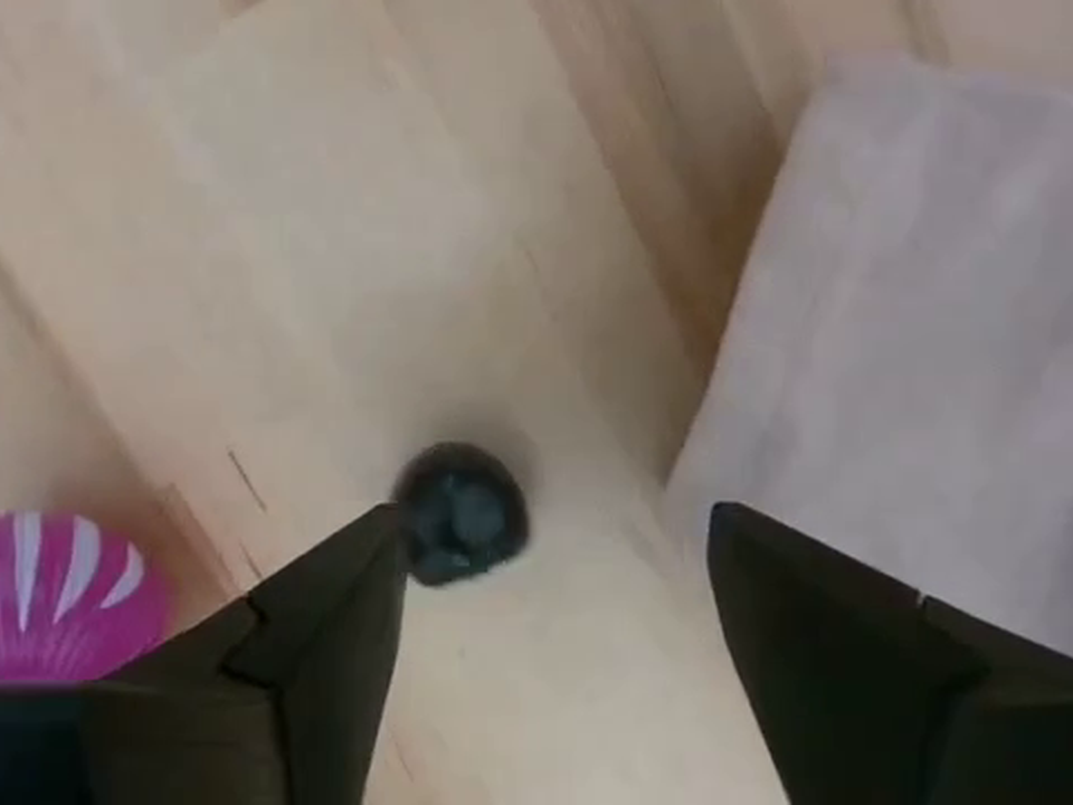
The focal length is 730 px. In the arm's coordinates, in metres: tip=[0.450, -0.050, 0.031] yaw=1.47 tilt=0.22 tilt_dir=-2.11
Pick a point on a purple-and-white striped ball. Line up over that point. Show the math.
Purple-and-white striped ball: at (21, 600)
Where the gripper would land: (586, 462)
Offset right in the picture ≈ -0.095 m
Offset up in the picture ≈ -0.019 m
Picture right, in the arm's axes = (cos(yaw), sin(yaw)) = (cos(1.47), sin(1.47)) = (0.101, 0.995)
Picture up, in the arm's axes = (-sin(yaw), cos(yaw)) = (-0.995, 0.101)
Move = offset right × picture right + offset up × picture up = -0.095 × (0.101, 0.995) + (-0.019) × (-0.995, 0.101) = (0.009, -0.096) m
New position = tip + move = (0.450, -0.050) + (0.009, -0.096) = (0.459, -0.146) m
Distance to move = √(0.009² + (-0.096)²) = 0.096 m
Lined up already (within 0.02 m)? 0.096 ≥ 0.02, so no
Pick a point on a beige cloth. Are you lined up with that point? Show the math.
Beige cloth: at (960, 414)
Where the gripper would land: (586, 462)
Offset right in the picture ≈ 0.056 m
Offset up in the picture ≈ 0.018 m
Picture right, in the arm's axes = (cos(yaw), sin(yaw)) = (cos(1.47), sin(1.47)) = (0.101, 0.995)
Picture up, in the arm's axes = (-sin(yaw), cos(yaw)) = (-0.995, 0.101)
Move = offset right × picture right + offset up × picture up = 0.056 × (0.101, 0.995) + 0.018 × (-0.995, 0.101) = (-0.012, 0.058) m
New position = tip + move = (0.450, -0.050) + (-0.012, 0.058) = (0.438, 0.008) m
Distance to move = √((-0.012)² + 0.058²) = 0.059 m
Lined up (within 0.02 m)? 0.059 ≥ 0.02, so no
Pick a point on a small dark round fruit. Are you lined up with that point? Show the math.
Small dark round fruit: at (457, 493)
Where the gripper would land: (586, 462)
Offset right in the picture ≈ -0.023 m
Offset up in the picture ≈ -0.003 m
Picture right, in the arm's axes = (cos(yaw), sin(yaw)) = (cos(1.47), sin(1.47)) = (0.101, 0.995)
Picture up, in the arm's axes = (-sin(yaw), cos(yaw)) = (-0.995, 0.101)
Move = offset right × picture right + offset up × picture up = -0.023 × (0.101, 0.995) + (-0.003) × (-0.995, 0.101) = (0.001, -0.023) m
New position = tip + move = (0.450, -0.050) + (0.001, -0.023) = (0.451, -0.073) m
Distance to move = √(0.001² + (-0.023)²) = 0.023 m
Lined up (within 0.02 m)? 0.023 ≥ 0.02, so no
